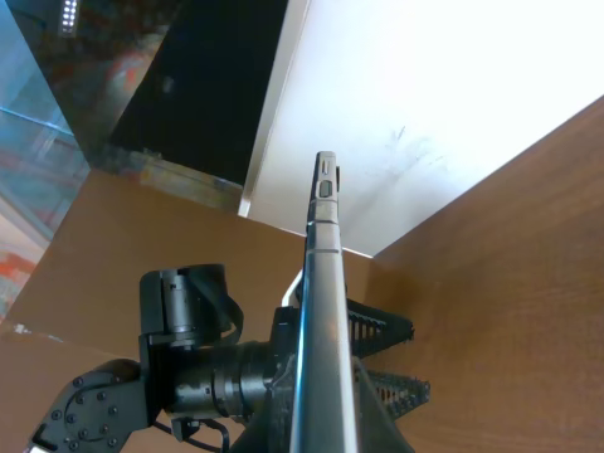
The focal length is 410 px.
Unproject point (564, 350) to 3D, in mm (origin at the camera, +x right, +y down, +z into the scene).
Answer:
(269, 127, 397)

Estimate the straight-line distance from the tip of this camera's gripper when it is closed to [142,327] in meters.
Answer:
0.282

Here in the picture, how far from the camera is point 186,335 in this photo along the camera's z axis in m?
0.331

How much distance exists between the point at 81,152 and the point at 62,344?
19.73 inches

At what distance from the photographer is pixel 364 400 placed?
0.226ft

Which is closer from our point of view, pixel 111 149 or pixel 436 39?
pixel 436 39

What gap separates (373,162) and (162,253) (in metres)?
0.571

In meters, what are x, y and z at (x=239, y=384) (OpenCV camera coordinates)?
(-0.046, 0.118, 0.309)

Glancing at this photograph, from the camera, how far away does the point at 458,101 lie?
0.533 m

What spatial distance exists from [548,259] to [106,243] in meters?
0.919

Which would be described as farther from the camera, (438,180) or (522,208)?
(438,180)

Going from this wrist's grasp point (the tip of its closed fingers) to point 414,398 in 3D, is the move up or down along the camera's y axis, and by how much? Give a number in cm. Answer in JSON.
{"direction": "down", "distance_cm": 10.7}

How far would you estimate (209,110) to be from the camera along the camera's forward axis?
2.654ft

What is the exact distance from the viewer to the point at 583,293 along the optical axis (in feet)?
1.302

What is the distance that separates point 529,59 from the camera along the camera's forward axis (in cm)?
44.7

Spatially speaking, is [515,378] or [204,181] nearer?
[515,378]

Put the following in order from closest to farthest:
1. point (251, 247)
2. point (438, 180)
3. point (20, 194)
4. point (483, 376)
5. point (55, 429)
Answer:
point (55, 429), point (483, 376), point (438, 180), point (251, 247), point (20, 194)

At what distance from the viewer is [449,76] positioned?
1.647 feet

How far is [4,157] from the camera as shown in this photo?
4.672 feet

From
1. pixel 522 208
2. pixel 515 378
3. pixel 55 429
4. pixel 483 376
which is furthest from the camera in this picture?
pixel 522 208

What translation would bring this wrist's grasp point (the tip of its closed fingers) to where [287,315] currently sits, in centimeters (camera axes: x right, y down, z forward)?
(-1.7, 3.1, 20.8)

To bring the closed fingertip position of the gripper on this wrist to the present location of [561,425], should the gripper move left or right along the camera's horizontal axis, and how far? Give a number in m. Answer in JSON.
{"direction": "right", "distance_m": 0.242}

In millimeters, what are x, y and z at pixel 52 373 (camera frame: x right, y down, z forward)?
(-521, 308, 890)

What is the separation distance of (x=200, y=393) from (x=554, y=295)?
1.248ft

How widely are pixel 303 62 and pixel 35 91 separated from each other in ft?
2.347

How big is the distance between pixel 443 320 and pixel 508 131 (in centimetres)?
30.7

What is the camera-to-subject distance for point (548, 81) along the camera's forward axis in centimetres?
46.4
